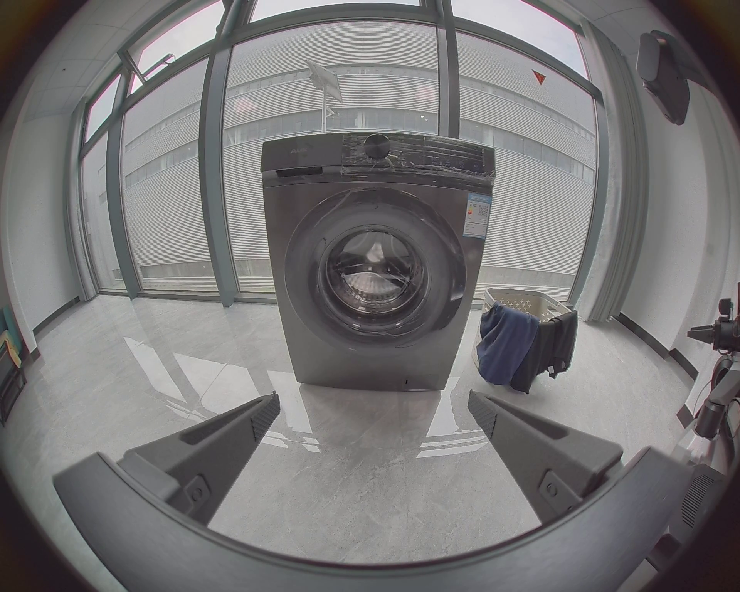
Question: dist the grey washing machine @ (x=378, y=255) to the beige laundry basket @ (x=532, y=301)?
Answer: approx 85.9 centimeters

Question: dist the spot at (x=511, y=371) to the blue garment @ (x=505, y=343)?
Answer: approx 13.6 centimeters

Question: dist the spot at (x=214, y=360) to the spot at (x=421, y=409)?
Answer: approx 97.9 centimeters

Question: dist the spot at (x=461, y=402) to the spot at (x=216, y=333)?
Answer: approx 133.7 centimeters

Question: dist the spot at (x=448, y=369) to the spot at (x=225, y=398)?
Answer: approx 87.7 centimeters

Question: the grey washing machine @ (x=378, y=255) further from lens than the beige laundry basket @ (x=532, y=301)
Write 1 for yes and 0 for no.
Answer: 0

